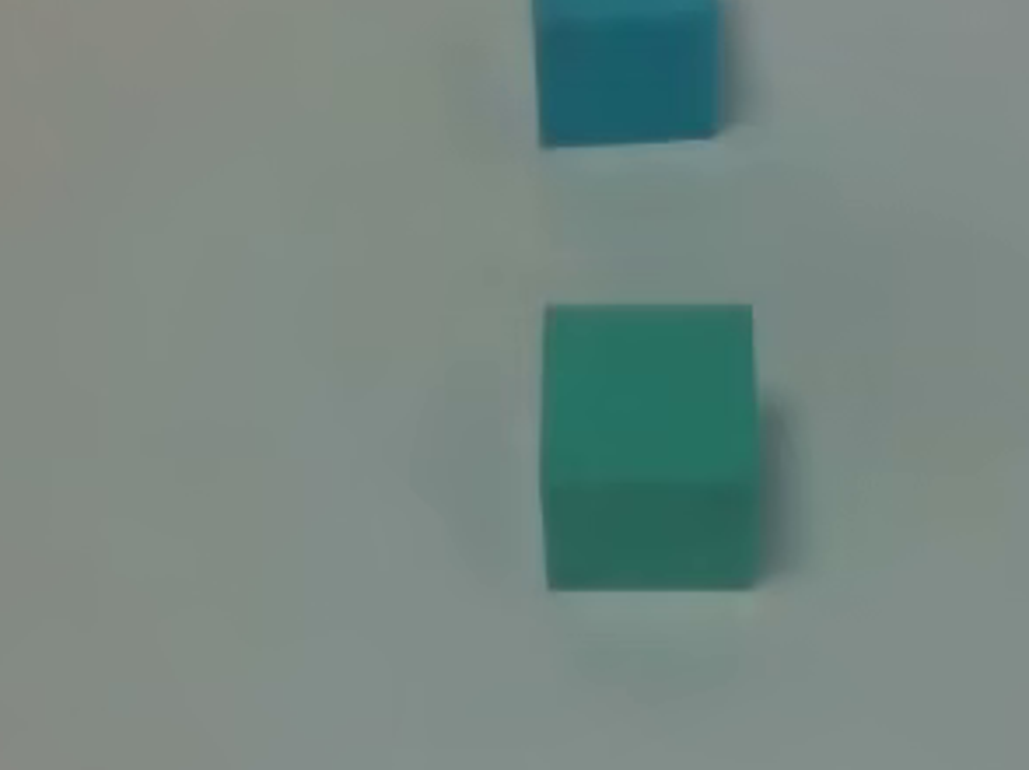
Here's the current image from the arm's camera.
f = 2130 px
> A horizontal line sweeps up the photo from the bottom edge. Which of the green cube at pixel (652,442) or the blue cube at pixel (624,12) does it touch first?
The green cube
> Were the photo printed and hung upside down on a wall, which of the blue cube at pixel (624,12) or the green cube at pixel (652,442) would be seen nearer the ceiling?
The green cube
